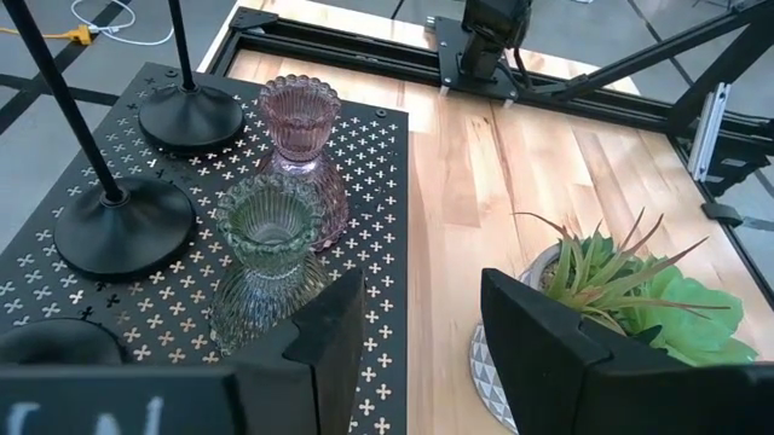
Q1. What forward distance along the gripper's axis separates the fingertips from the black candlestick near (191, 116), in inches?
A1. Roughly 7.1 inches.

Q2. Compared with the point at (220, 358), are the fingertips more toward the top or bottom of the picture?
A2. The fingertips are closer to the top edge than the point at (220, 358).

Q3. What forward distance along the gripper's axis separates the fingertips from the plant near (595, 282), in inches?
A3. Roughly 4.5 inches.

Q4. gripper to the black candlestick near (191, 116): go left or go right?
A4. I'd say left.

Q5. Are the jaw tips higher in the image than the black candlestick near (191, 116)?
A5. No.

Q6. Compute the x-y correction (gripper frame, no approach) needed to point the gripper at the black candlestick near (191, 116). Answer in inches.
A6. The gripper should go 5.8 inches to the left and 1.2 inches up.

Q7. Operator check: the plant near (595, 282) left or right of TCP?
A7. Easy: right.

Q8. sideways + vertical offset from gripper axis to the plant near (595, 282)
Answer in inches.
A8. The sideways and vertical offset from the gripper's axis to the plant near (595, 282) is 4.5 inches to the right and 2.4 inches down.

